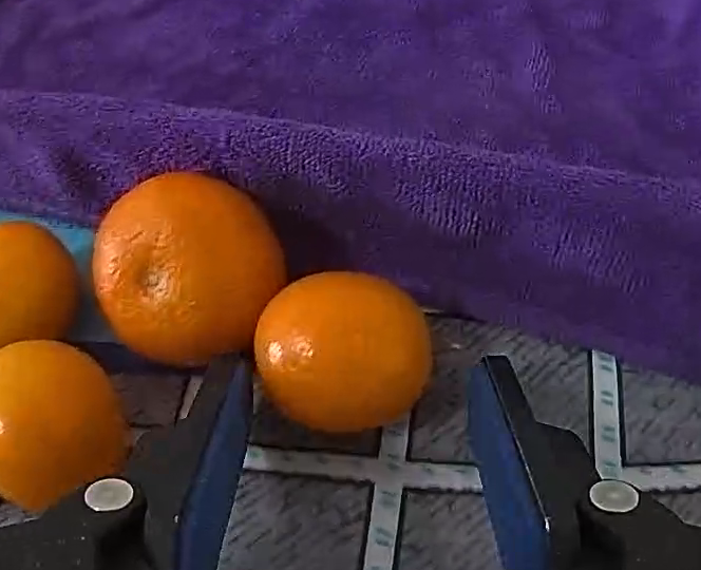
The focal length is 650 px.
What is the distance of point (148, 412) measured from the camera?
13.5 cm

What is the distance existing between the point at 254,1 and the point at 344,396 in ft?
0.49

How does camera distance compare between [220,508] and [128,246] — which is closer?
[220,508]

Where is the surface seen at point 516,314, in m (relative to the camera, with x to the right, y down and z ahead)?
(0.034, 0.006, 0.132)

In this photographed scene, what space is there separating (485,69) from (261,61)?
6.6 cm

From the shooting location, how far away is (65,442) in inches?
4.30

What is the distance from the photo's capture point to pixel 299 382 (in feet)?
0.36

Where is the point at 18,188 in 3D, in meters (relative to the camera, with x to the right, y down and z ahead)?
(-0.088, -0.023, 0.155)

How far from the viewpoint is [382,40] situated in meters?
0.18

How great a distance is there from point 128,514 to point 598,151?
13.5 centimetres

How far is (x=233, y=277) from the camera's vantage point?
0.397 ft

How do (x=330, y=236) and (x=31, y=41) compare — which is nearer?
(x=330, y=236)

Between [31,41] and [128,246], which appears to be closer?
[128,246]

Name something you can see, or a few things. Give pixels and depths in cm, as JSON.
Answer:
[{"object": "small orange", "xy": [344, 349], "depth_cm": 11.1}]

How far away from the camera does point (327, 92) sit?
175 mm

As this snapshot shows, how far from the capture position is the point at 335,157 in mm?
121

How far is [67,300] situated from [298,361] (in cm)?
5.9

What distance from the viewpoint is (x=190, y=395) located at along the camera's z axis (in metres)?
0.14
